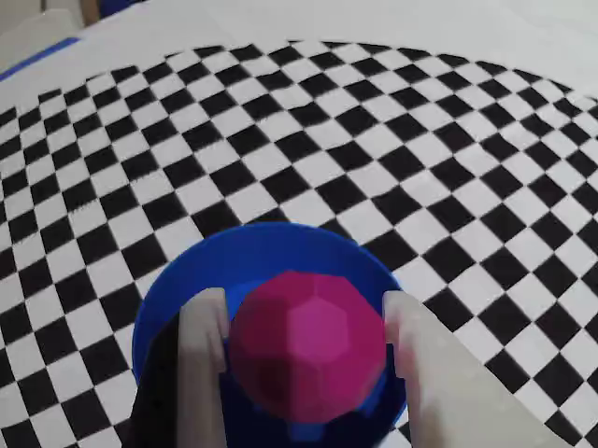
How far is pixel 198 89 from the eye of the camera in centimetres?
31.8

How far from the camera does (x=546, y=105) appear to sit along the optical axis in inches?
12.68

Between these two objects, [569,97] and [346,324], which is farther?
[569,97]

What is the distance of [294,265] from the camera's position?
0.220m

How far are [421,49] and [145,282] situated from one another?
252 millimetres

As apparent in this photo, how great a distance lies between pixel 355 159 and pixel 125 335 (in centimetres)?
15.4

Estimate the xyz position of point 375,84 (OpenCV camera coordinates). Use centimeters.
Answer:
(2.5, -8.8, 32.2)

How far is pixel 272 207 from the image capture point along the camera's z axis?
258 millimetres

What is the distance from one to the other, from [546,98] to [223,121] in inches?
8.66

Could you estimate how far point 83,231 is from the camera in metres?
0.245

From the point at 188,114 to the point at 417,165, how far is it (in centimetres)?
14.3

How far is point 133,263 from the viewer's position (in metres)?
0.235

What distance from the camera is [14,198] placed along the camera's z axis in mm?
258

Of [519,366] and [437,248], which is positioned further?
[437,248]

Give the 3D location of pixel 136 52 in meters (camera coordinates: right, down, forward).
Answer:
(-0.154, -0.130, 0.351)

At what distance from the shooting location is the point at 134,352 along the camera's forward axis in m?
0.165

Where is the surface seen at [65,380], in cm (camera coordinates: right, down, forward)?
(-12.4, 7.4, 19.3)

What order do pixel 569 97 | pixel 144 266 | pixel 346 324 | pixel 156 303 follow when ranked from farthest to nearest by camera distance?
pixel 569 97
pixel 144 266
pixel 156 303
pixel 346 324

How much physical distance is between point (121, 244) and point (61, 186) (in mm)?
68

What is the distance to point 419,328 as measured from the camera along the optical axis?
0.346ft

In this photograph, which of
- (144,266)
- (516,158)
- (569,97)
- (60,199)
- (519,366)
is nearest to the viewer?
(519,366)

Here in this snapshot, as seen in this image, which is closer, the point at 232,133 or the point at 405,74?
the point at 232,133

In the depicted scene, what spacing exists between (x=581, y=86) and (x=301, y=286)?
1.059 feet
